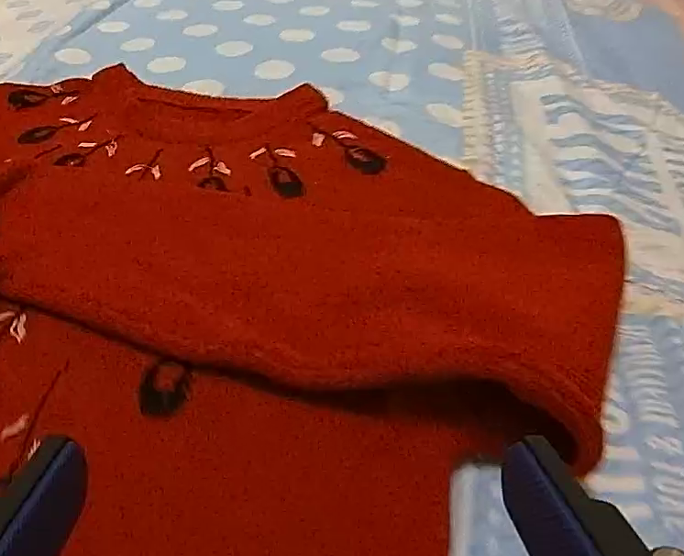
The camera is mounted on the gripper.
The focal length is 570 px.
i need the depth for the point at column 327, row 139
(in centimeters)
about 34.4 centimeters
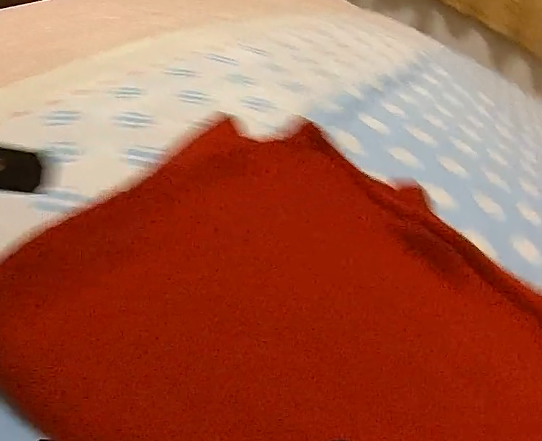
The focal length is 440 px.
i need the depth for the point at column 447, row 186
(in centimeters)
about 37.9 centimeters
